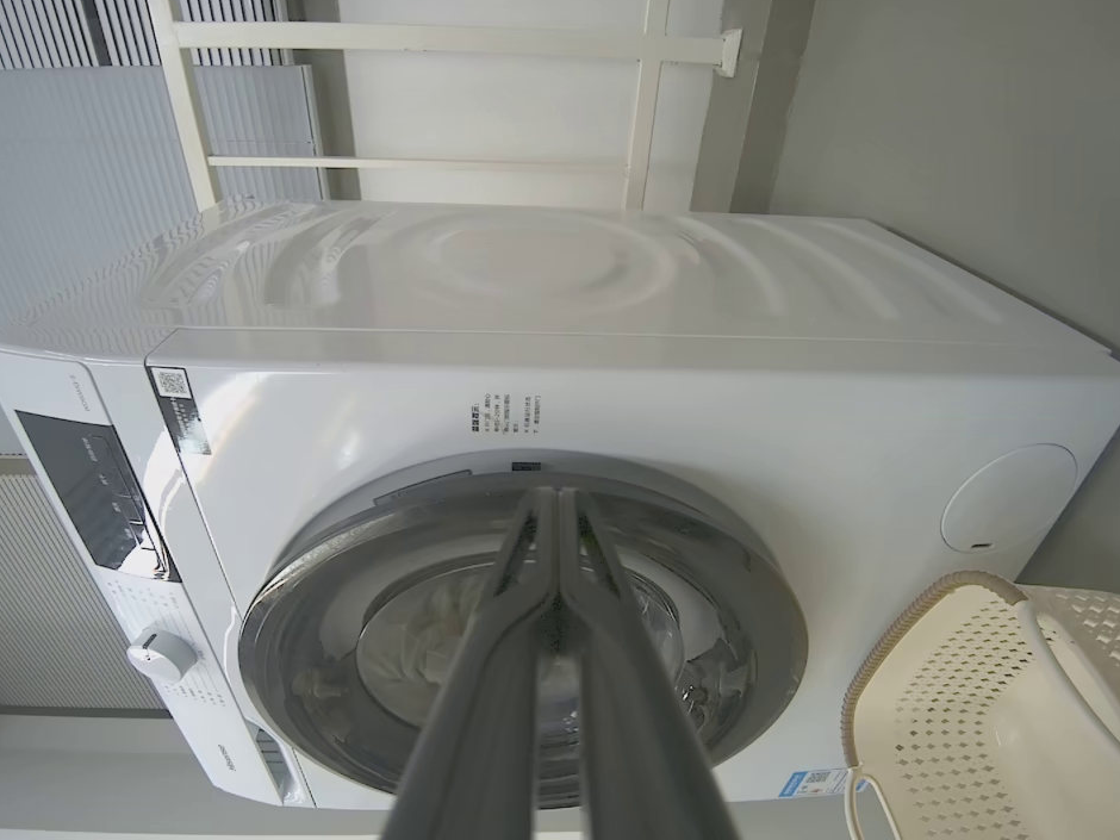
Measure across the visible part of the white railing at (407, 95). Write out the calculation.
Real size: about 75.8 cm
Opposite edges: (169, 95), (657, 95)
Apparent size = 657 - 169 = 488 px
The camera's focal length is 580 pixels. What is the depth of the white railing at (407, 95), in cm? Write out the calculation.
Distance = focal length * real size / apparent size = 580 * 75.8 / 488 = 90.1 cm
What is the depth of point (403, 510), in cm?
35.3
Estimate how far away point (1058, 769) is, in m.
0.48
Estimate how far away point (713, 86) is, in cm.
103.6
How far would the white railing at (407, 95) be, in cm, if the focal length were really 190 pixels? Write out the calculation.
Distance = focal length * real size / apparent size = 190 * 75.8 / 488 = 29.5 cm
